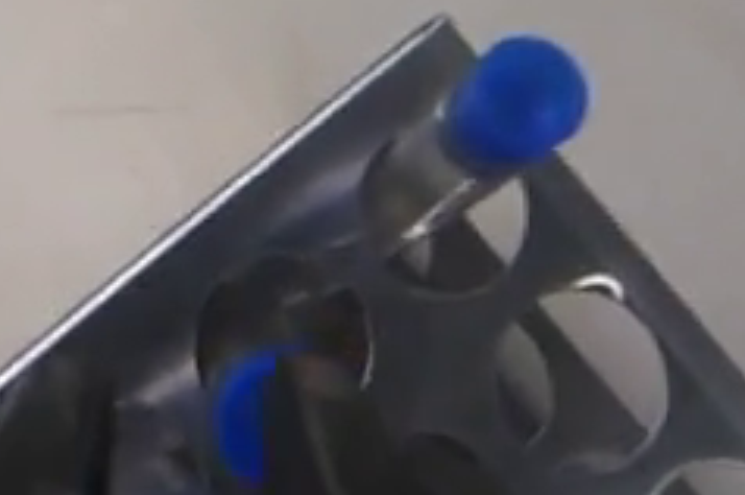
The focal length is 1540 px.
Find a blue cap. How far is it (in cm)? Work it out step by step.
Location: (518, 108)
Opposite edges: (474, 68), (553, 148)
Size in the image = sqrt((553 - 474)^2 + (148 - 68)^2) = 112 px
Real size: about 1.1 cm
Depth = focal length * real size / size in the image = 1540 * 1.1 / 112 = 15.1 cm
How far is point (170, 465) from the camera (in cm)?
17.0
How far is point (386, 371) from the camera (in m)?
0.178
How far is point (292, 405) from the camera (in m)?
0.107
